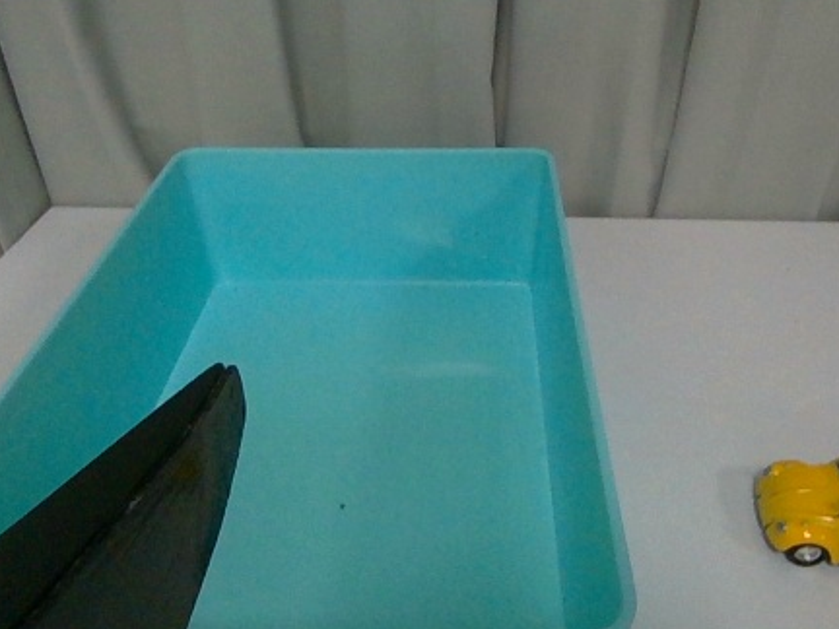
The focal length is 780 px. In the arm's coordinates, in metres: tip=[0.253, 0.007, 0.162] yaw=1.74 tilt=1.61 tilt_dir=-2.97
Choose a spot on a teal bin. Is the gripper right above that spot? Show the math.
Teal bin: pixel (424, 511)
Spot straight below the gripper: below the picture
Offset right in the picture ~ -0.028 m
Offset up in the picture ~ 0.181 m
Picture right, in the arm's axes = (cos(yaw), sin(yaw)) = (cos(1.74), sin(1.74)) = (-0.168, 0.986)
Picture up, in the arm's axes = (-sin(yaw), cos(yaw)) = (-0.986, -0.168)
Move = offset right * picture right + offset up * picture up = -0.028 * (-0.168, 0.986) + 0.181 * (-0.986, -0.168) = (-0.174, -0.058) m
New position = tip + move = (0.253, 0.007) + (-0.174, -0.058) = (0.079, -0.051) m
Length of the move = sqrt((-0.174)**2 + (-0.058)**2) = 0.183 m
Lined up (within 0.02 m)? 0.183 >= 0.02, so no
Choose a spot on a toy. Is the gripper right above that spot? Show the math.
Toy: pixel (808, 527)
Spot straight below the gripper: below the picture
Offset right in the picture ~ 0.146 m
Offset up in the picture ~ 0.159 m
Picture right, in the arm's axes = (cos(yaw), sin(yaw)) = (cos(1.74), sin(1.74)) = (-0.168, 0.986)
Picture up, in the arm's axes = (-sin(yaw), cos(yaw)) = (-0.986, -0.168)
Move = offset right * picture right + offset up * picture up = 0.146 * (-0.168, 0.986) + 0.159 * (-0.986, -0.168) = (-0.181, 0.117) m
New position = tip + move = (0.253, 0.007) + (-0.181, 0.117) = (0.072, 0.124) m
Length of the move = sqrt((-0.181)**2 + 0.117**2) = 0.216 m
Lined up (within 0.02 m)? 0.216 >= 0.02, so no
